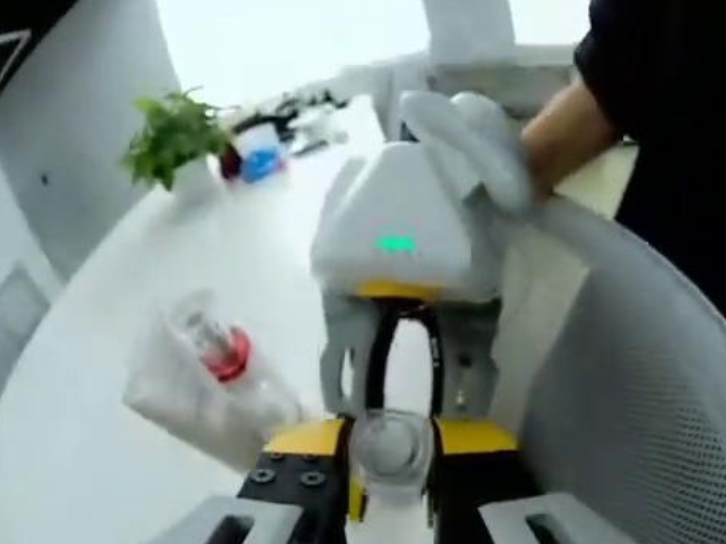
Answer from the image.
The camera depth at point column 559, row 56 is 1.730 m.
Comparing point column 282, row 83 and point column 306, row 266, the more distant object is point column 282, row 83.
A string stretched from point column 282, row 83 to point column 574, row 157 would measure 2.157 m.
